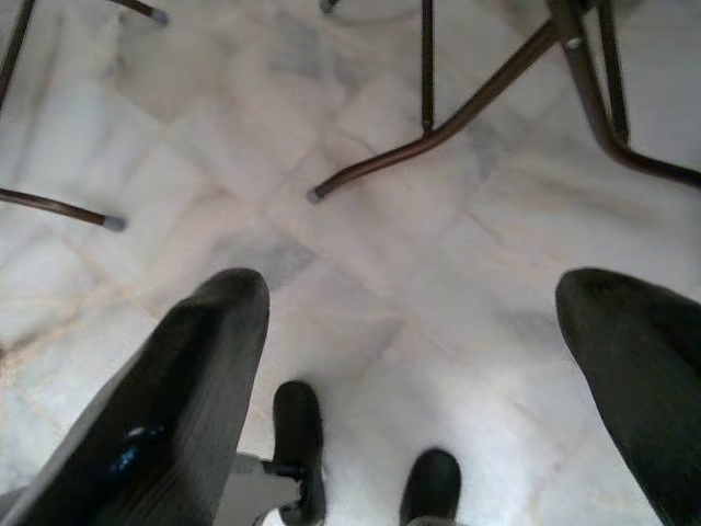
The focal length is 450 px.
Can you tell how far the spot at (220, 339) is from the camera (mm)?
~71 mm
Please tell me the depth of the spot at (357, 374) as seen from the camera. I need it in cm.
~66.0 cm
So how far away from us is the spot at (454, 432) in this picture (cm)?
~61.8 cm
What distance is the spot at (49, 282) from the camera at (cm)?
~80.8 cm
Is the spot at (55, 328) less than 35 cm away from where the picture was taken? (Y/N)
N
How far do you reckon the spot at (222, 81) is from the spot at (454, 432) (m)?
~0.761 m
